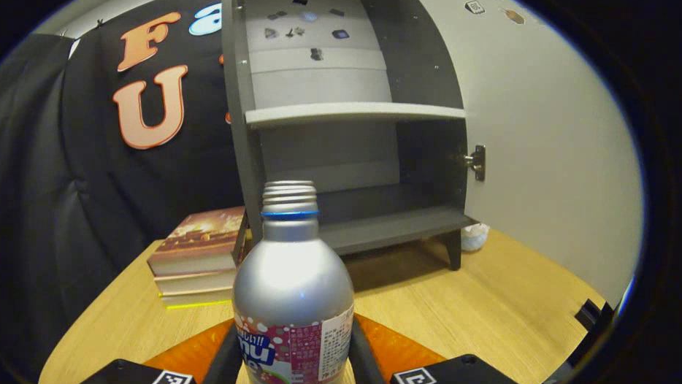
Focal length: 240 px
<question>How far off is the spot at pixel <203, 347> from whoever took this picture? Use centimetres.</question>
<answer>approx. 7.7 centimeters</answer>
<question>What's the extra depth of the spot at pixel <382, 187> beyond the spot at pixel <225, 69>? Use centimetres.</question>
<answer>approx. 35.6 centimeters</answer>
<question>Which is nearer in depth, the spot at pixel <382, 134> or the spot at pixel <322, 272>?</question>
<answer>the spot at pixel <322, 272></answer>
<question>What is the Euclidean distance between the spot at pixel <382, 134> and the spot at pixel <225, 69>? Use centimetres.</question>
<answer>approx. 43.8 centimeters</answer>
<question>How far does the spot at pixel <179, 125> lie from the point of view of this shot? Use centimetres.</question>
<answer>approx. 60.6 centimeters</answer>
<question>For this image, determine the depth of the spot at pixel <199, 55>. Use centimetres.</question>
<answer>approx. 57.6 centimeters</answer>
